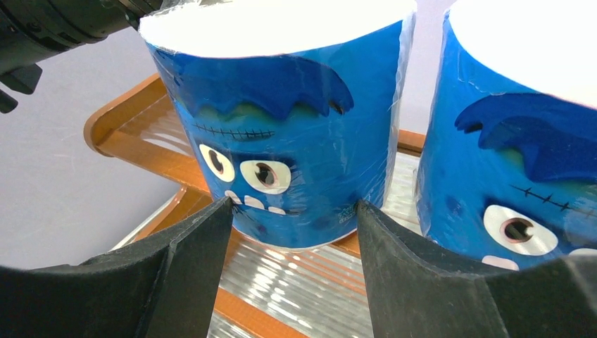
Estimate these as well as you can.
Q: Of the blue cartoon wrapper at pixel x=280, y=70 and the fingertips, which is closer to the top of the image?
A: The blue cartoon wrapper at pixel x=280, y=70 is nearer the top of the image than the fingertips.
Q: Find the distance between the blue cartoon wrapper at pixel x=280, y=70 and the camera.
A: About 0.089 m from the camera.
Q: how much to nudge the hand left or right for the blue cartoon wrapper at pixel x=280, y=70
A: Should be 0.001 m left.
